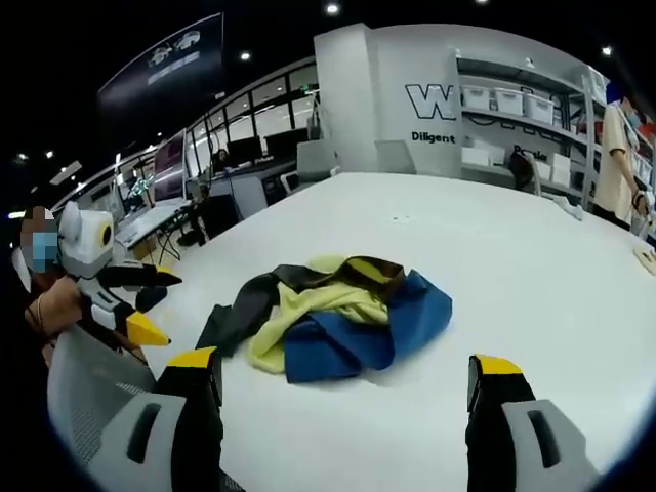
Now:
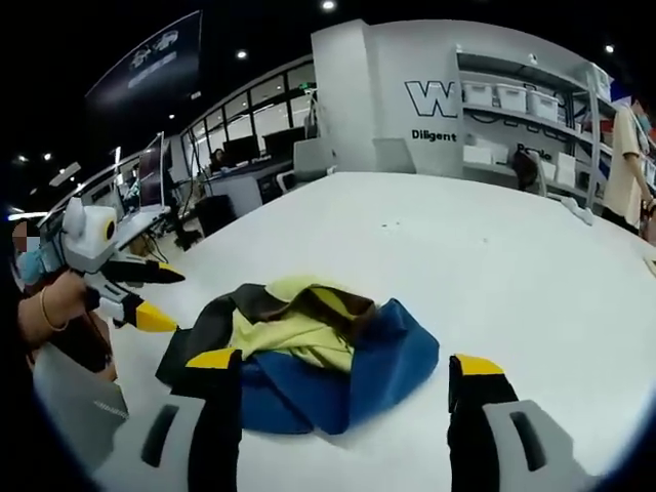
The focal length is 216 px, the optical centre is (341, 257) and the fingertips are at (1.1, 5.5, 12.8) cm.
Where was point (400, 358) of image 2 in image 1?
[424, 308]
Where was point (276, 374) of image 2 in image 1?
[329, 327]
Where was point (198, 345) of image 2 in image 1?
[240, 319]
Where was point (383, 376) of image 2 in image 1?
[413, 324]
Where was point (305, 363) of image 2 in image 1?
[349, 319]
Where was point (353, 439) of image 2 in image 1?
[391, 375]
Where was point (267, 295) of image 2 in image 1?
[307, 270]
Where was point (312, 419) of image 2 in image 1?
[361, 360]
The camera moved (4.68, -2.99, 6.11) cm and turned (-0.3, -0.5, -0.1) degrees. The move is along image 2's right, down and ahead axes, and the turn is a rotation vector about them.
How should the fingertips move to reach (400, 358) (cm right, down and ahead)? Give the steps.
In image 1: (424, 308)
Lens distortion: too large to triangulate
Depth by eye: about 16.7 cm
Right of the camera: about 5.1 cm
Down from the camera: about 8.7 cm
From the fingertips = (right, down, depth) - fingertips = (5.1, 8.7, 16.7) - (1.1, 5.5, 12.8) = (4.0, 3.2, 3.9) cm
Is that point where the fingertips would close? no
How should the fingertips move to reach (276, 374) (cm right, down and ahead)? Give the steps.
In image 1: (329, 327)
Lens distortion: too large to triangulate
Depth by eye: about 16.7 cm
Right of the camera: about -5.8 cm
Down from the camera: about 10.5 cm
From the fingertips = (right, down, depth) - fingertips = (-5.8, 10.5, 16.7) - (1.1, 5.5, 12.8) = (-6.9, 5.0, 3.9) cm
Is that point where the fingertips would close? no
